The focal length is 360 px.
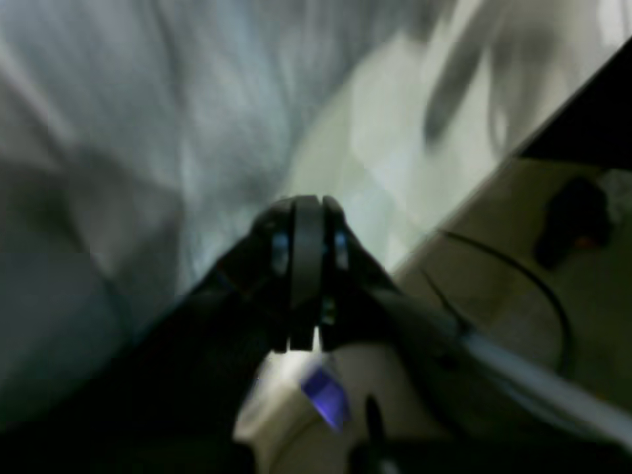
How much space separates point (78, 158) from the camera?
0.280 feet

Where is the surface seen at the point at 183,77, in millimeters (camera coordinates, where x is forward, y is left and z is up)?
(92, 34, 41)

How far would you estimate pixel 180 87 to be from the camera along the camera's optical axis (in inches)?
3.65

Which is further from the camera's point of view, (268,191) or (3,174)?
(268,191)

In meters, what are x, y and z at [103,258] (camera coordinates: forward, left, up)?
(0.094, 0.057, -0.006)

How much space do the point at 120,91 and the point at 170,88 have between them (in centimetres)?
1.2

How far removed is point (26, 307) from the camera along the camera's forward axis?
0.288ft

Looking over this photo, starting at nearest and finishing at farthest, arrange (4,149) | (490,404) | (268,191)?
(490,404)
(4,149)
(268,191)

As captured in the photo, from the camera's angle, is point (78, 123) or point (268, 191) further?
point (268, 191)

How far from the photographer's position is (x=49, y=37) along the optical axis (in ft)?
0.251

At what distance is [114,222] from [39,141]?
0.024 m

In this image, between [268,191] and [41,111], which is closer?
[41,111]

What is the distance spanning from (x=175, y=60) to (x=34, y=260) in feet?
0.200

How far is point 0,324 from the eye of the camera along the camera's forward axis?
0.282 feet

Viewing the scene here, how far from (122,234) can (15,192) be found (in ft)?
0.080

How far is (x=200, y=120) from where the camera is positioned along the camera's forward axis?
98 mm

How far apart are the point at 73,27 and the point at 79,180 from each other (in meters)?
0.034

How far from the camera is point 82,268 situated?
9.2 centimetres

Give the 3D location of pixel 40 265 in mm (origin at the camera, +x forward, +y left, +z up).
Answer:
(87, 69, -7)

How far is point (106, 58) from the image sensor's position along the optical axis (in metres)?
0.083

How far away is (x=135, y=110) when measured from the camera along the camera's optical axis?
89mm

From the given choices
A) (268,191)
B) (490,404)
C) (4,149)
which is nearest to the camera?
(490,404)
